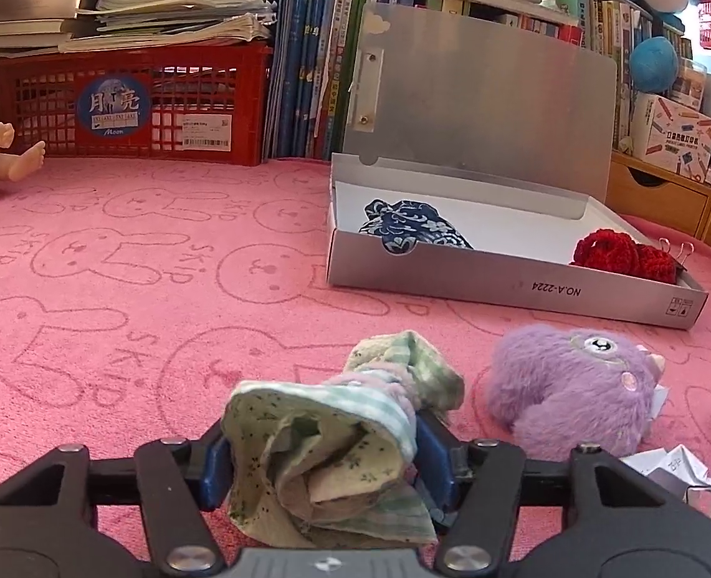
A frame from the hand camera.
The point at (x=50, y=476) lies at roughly 3.0 inches from the camera.
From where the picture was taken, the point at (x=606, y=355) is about 6.8 inches away.
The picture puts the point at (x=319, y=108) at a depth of 20.0 inches.
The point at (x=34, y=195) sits 14.6 inches from the camera.
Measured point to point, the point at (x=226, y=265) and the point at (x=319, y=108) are 11.6 inches apart.
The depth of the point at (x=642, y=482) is 3.0 inches.
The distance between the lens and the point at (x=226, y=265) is 11.3 inches.
